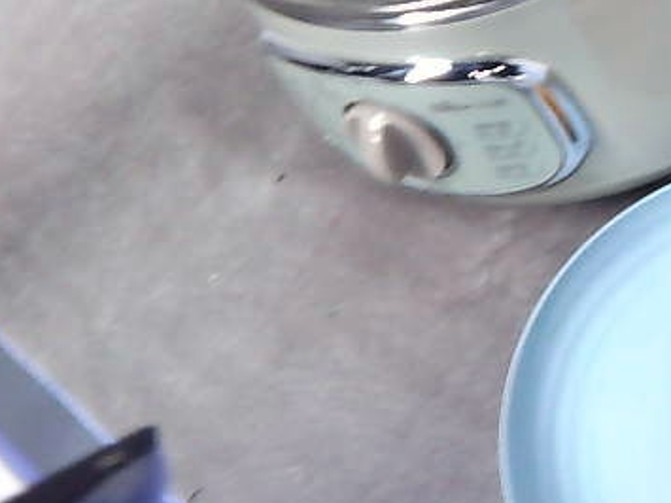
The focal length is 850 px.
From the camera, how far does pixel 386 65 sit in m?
0.269

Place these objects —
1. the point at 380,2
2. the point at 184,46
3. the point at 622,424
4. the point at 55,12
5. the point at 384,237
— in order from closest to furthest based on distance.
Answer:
the point at 380,2, the point at 622,424, the point at 384,237, the point at 184,46, the point at 55,12

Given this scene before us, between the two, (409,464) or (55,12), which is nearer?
(409,464)

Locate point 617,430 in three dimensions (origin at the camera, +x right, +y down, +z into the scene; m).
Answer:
(0.102, 0.065, 0.300)

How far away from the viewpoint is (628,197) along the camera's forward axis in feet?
1.114

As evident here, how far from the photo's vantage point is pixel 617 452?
0.973 feet

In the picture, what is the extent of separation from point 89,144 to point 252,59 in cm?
11.2

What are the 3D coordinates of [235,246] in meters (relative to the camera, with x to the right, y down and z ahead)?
(-0.049, -0.002, 0.436)

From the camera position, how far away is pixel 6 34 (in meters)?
0.612

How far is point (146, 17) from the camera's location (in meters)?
0.545

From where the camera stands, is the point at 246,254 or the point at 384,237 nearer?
the point at 384,237

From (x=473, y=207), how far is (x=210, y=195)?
5.94 inches

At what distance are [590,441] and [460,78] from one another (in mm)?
141

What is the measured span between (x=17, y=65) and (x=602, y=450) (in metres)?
0.461

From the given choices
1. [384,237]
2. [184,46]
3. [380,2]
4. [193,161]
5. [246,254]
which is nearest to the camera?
[380,2]

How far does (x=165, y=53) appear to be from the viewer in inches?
20.59

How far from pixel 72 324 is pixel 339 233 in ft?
0.524

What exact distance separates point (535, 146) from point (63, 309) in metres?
0.297

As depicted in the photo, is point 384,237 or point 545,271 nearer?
point 545,271

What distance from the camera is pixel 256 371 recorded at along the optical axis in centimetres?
39.9

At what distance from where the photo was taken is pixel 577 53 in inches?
9.89

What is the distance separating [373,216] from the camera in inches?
15.76

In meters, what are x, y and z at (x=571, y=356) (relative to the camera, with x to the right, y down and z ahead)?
(0.089, 0.040, 0.314)
